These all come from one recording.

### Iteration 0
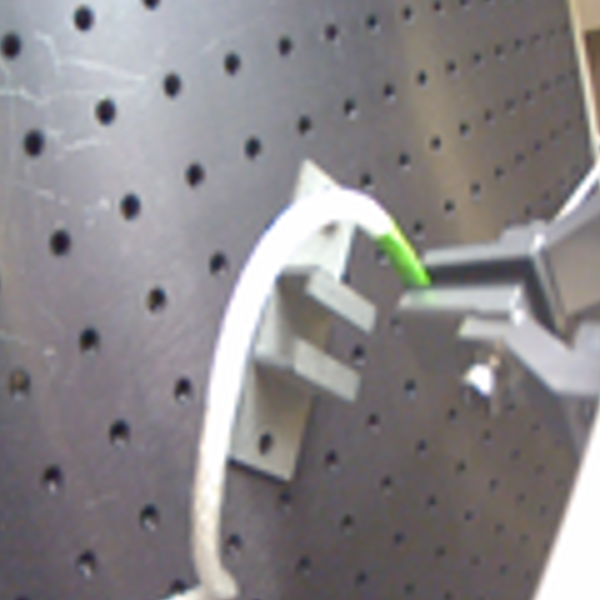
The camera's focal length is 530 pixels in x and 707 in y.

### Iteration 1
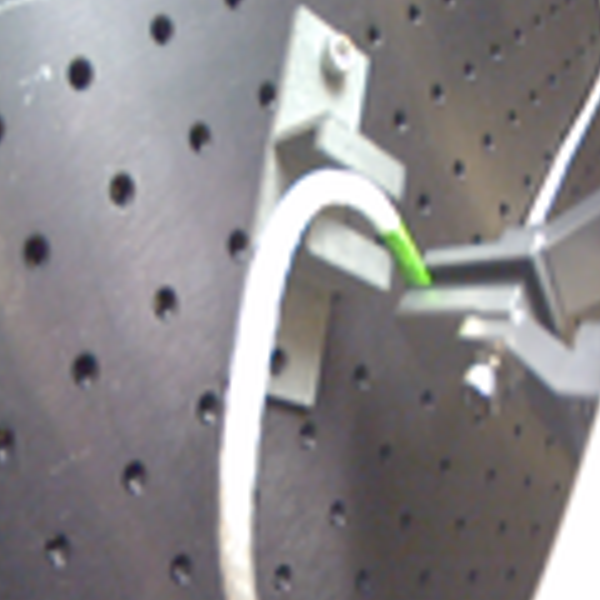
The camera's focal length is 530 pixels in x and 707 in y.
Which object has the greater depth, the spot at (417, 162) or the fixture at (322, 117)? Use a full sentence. Between the spot at (417, 162) and the fixture at (322, 117), the one lying at greater depth is the spot at (417, 162).
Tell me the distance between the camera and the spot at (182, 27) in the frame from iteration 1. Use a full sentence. The z-distance from the camera to the spot at (182, 27) in the frame from iteration 1 is 13.5 centimetres.
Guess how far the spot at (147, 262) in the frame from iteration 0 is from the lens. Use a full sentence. The estimated depth of the spot at (147, 262) in the frame from iteration 0 from the camera is 16.7 centimetres.
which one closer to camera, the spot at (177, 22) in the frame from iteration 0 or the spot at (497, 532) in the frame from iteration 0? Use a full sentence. Out of the spot at (177, 22) in the frame from iteration 0 and the spot at (497, 532) in the frame from iteration 0, closest to the camera is the spot at (177, 22) in the frame from iteration 0.
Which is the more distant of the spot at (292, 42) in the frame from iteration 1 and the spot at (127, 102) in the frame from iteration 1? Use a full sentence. Of the pair the spot at (292, 42) in the frame from iteration 1 and the spot at (127, 102) in the frame from iteration 1, the one farther out is the spot at (292, 42) in the frame from iteration 1.
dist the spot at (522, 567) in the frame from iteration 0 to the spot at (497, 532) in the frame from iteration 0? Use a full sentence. The Euclidean distance from the spot at (522, 567) in the frame from iteration 0 to the spot at (497, 532) in the frame from iteration 0 measures 4.2 centimetres.
